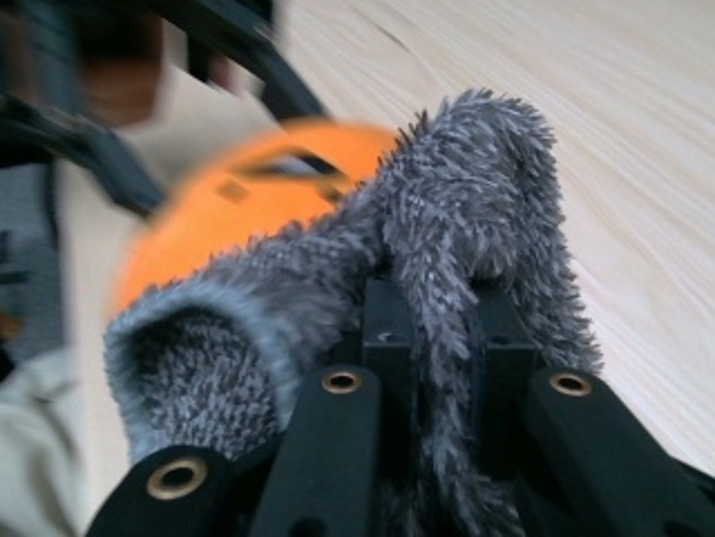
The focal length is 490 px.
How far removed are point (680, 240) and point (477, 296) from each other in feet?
0.63

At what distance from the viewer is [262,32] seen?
18.5cm

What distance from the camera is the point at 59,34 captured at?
0.524 feet

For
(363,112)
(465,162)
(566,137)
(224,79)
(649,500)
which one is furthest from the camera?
(363,112)

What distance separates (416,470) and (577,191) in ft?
0.72

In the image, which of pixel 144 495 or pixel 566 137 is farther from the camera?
pixel 566 137

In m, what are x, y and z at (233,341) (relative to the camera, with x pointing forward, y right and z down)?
(0.091, -0.023, 0.013)

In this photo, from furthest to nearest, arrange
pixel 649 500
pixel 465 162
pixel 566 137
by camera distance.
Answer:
pixel 566 137 → pixel 465 162 → pixel 649 500

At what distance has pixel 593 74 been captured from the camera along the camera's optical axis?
32.4cm

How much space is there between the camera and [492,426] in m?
0.07

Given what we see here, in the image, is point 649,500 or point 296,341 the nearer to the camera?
point 649,500

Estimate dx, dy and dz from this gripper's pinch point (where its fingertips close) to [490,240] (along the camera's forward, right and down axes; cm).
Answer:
(-2.4, 1.0, -1.2)

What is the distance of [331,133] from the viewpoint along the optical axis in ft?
0.47

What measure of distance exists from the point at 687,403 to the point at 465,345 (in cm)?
14.6

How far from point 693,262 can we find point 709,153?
0.287 ft

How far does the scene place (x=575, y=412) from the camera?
62mm

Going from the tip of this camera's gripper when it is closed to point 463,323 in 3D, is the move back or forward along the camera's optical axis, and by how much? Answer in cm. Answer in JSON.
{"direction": "back", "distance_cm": 3.1}

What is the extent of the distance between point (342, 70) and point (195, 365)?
32.1 cm

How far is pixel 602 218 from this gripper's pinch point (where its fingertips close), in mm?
170

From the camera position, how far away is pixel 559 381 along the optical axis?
0.07 metres

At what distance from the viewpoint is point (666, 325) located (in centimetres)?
19.6

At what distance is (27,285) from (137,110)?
4.218ft

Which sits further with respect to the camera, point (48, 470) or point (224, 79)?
point (48, 470)

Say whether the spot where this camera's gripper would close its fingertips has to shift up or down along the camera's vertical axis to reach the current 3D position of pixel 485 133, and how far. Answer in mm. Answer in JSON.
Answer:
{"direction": "up", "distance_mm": 34}

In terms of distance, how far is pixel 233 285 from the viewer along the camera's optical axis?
9.1cm

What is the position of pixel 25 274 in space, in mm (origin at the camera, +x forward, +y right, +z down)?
(1292, -859, 14)

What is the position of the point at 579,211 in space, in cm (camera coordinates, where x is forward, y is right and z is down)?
(24.4, 11.4, -2.9)
